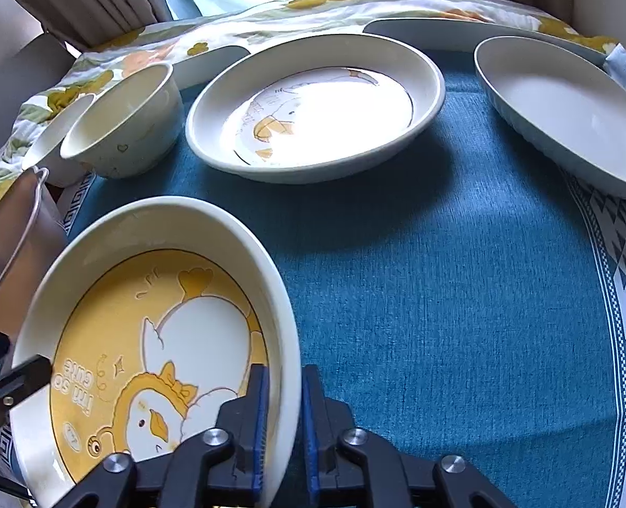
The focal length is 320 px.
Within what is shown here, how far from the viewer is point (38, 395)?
13.8cm

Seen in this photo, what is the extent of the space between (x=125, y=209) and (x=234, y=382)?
118mm

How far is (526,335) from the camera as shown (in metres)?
0.122

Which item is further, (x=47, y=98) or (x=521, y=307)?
(x=47, y=98)

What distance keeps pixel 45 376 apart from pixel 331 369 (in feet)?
0.525

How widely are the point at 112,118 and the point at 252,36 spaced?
67.4 centimetres

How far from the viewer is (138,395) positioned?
138mm

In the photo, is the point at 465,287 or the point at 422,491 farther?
the point at 465,287

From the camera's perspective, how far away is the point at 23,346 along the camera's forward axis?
0.140 meters

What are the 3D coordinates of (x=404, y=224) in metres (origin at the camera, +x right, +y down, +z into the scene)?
(0.048, -0.016, 0.162)

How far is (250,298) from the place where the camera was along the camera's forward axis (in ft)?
0.478

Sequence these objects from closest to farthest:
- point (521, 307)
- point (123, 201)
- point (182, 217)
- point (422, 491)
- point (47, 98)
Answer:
1. point (422, 491)
2. point (521, 307)
3. point (182, 217)
4. point (123, 201)
5. point (47, 98)

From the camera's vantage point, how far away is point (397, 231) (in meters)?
0.161

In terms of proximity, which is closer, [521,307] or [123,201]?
[521,307]

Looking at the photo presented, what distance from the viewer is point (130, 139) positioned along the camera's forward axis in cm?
19.2

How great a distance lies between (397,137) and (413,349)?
0.332ft

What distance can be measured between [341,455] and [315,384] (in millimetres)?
32

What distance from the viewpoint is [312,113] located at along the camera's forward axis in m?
0.215

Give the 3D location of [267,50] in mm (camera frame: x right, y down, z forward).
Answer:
(-34, -178, 236)

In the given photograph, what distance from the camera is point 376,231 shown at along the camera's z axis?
0.163 m

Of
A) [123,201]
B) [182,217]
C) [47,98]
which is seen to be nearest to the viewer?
[182,217]

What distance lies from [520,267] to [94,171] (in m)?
0.293

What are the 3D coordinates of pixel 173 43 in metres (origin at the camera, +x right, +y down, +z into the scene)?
(-0.446, -0.748, 0.851)
